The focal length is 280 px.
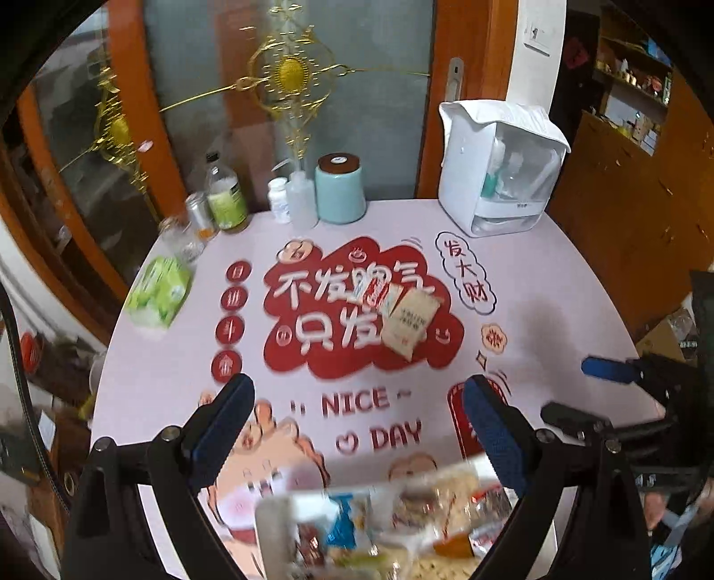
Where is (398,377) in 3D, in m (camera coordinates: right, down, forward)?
(0.062, 0.108, 0.385)

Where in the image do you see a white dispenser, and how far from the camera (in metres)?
(500, 170), 0.460 metres

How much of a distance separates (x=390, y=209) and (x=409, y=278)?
0.735 ft

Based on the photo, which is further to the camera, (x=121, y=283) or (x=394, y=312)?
(x=121, y=283)

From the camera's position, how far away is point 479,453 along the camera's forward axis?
310 mm

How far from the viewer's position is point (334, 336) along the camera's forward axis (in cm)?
42.6

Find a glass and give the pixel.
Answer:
[181, 237]

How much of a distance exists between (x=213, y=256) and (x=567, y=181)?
2.420 meters

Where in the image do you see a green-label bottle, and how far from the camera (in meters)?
[226,199], 0.504 meters

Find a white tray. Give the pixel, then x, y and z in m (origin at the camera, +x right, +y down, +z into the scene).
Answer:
(272, 522), at (-0.092, 0.247, 0.223)

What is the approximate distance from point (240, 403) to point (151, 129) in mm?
659

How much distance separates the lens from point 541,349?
40.3 cm

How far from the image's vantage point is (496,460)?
7.5cm

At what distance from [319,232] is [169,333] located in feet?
1.223

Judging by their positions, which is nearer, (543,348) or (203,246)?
(543,348)

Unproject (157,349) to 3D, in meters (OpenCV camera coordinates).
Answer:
(-0.364, 0.086, 0.403)

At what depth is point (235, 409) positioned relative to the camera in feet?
0.302

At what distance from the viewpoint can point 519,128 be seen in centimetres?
36.8

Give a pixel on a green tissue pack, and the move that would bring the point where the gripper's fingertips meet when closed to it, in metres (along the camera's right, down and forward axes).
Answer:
[161,290], offset (-0.376, -0.058, 0.305)

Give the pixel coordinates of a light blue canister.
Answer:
(339, 190)

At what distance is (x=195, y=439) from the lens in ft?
0.218

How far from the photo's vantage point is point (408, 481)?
0.960 ft

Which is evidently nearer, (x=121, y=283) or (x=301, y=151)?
(x=301, y=151)
